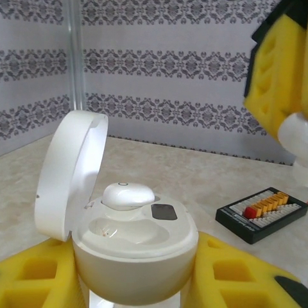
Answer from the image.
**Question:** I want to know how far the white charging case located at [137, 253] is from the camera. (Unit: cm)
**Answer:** Roughly 6.3 cm.

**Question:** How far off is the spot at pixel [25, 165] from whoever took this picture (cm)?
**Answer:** Estimated at 53.8 cm.

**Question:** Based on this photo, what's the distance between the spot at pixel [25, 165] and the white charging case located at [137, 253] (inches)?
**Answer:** That's roughly 21.7 in.

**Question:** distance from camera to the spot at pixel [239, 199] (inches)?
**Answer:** Looks like 18.2 in.

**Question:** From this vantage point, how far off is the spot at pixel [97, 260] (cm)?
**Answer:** Estimated at 6.4 cm.

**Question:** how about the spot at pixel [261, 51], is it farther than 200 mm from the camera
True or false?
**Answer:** false

